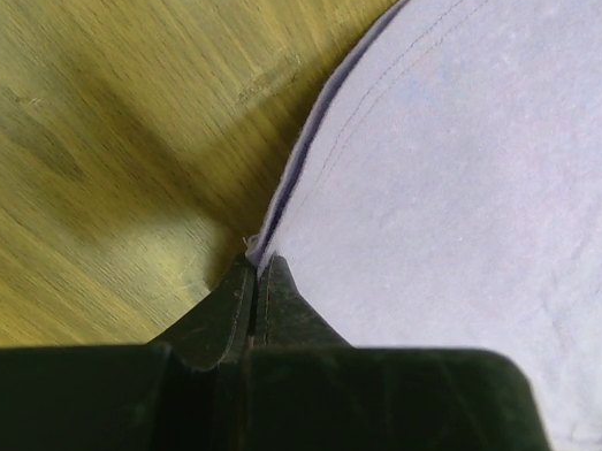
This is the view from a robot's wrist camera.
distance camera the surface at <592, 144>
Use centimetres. It's 21.1 centimetres away.
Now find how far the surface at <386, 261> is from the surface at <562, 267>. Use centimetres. They're about 11.3 centimetres apart.
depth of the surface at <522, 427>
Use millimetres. 32 millimetres from the camera.
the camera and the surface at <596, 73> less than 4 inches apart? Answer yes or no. No.
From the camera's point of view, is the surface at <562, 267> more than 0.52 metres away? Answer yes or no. No.
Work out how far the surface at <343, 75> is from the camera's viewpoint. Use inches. Close to 5.9 inches.
